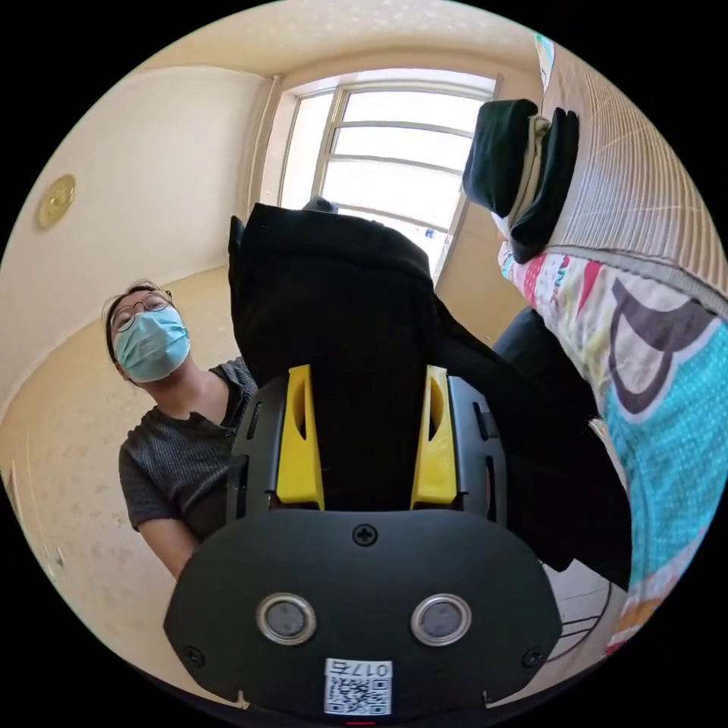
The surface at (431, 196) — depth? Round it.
~65 in

